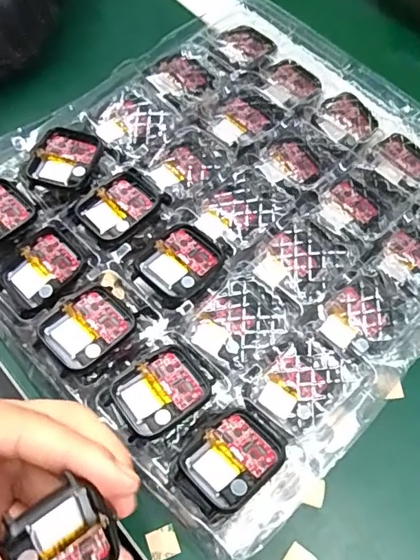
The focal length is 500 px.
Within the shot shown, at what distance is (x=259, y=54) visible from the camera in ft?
1.212

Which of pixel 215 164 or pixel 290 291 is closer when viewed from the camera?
pixel 290 291

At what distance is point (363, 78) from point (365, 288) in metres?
0.166

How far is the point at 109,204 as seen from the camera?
30.6cm

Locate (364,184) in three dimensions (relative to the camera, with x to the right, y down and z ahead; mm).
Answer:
(99, -60, 316)

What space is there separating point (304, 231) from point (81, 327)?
13.7 cm

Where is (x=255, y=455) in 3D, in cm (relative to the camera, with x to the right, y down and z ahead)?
(2.2, 8.2, 23.4)

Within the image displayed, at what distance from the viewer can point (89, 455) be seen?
18.5 cm

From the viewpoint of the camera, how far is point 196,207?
1.008ft

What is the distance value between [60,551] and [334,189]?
0.239 m

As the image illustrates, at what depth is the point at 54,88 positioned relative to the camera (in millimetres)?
427

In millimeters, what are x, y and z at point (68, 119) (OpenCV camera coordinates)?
(-92, -105, 339)

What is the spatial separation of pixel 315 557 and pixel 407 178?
0.775ft

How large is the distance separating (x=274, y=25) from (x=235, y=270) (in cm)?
21.3

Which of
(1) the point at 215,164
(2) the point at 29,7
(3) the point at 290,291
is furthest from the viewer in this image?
(2) the point at 29,7

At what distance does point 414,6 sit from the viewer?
1064 millimetres

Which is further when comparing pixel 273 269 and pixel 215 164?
pixel 215 164

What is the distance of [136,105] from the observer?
343 mm

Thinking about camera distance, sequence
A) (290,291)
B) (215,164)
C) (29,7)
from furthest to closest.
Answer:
(29,7) > (215,164) > (290,291)

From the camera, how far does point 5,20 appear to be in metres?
0.383

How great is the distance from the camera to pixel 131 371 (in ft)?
0.840

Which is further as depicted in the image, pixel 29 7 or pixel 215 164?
pixel 29 7

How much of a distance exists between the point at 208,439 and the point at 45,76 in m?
0.327
